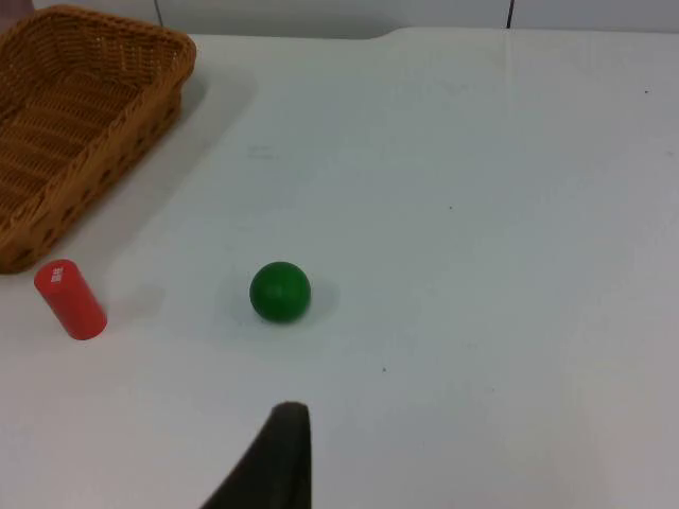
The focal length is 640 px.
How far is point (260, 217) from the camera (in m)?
0.554
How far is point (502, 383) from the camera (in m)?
0.441
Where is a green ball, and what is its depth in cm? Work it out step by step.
Location: (279, 288)
Opposite edges: (249, 292), (310, 292)
Size in the image = 310 - 249 = 61 px
True size: about 4.3 cm
Distance from the camera = focal length * true size / size in the image = 640 * 4.3 / 61 = 45.1 cm
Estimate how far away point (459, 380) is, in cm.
44.3
